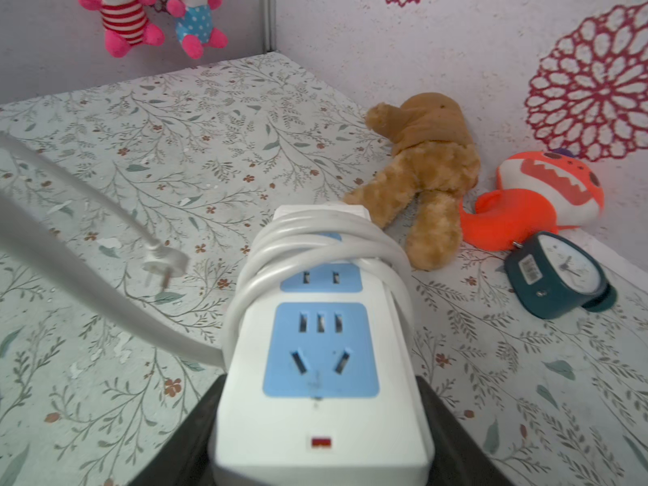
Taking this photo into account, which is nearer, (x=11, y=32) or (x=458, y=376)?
(x=458, y=376)

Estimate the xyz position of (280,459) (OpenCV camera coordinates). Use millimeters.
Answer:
(-10, 47, 64)

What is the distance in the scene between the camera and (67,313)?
0.918 ft

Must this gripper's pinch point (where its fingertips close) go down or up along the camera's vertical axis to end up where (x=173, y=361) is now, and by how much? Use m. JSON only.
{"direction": "down", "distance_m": 0.058}

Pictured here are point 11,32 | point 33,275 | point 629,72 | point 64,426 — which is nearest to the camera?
point 64,426

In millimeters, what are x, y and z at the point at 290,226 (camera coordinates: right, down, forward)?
(-14, -7, 117)

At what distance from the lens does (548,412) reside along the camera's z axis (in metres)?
0.275

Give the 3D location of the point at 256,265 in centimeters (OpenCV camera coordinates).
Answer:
(-2.7, 0.8, 10.9)

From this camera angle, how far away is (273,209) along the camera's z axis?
0.396 metres

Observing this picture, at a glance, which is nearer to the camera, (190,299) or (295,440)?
(295,440)

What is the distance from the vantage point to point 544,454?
25.4 cm

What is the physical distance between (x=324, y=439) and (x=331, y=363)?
0.72 inches

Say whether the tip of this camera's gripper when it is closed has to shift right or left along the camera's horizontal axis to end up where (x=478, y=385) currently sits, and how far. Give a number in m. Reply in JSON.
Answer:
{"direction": "right", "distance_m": 0.160}

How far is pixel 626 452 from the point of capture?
262 mm

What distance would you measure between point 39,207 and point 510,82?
0.695 metres

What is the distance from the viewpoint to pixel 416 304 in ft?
1.082

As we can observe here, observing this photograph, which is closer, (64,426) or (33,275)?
(64,426)

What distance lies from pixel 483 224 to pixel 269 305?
369mm

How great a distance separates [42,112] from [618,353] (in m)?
0.922

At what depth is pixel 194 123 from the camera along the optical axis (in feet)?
1.651

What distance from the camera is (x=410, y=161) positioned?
1.178ft

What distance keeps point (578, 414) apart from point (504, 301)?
0.388 feet

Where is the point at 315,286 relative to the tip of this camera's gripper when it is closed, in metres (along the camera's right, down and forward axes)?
(-0.003, -0.034, 0.008)

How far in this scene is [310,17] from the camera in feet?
2.135

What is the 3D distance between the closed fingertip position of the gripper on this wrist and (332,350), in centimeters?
2.2

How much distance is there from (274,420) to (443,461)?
0.141 ft

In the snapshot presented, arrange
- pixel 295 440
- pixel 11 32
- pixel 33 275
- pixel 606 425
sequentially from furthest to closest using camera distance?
pixel 11 32
pixel 33 275
pixel 606 425
pixel 295 440
